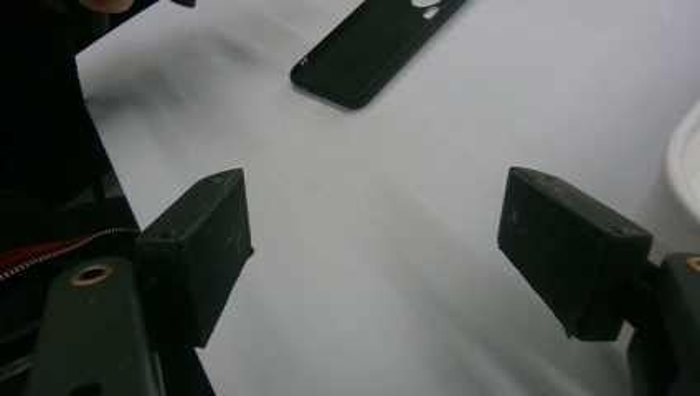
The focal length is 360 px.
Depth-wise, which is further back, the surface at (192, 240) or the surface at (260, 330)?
The surface at (260, 330).
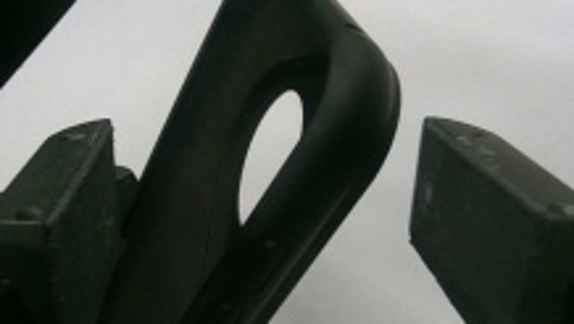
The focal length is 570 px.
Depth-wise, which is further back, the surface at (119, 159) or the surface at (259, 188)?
The surface at (119, 159).
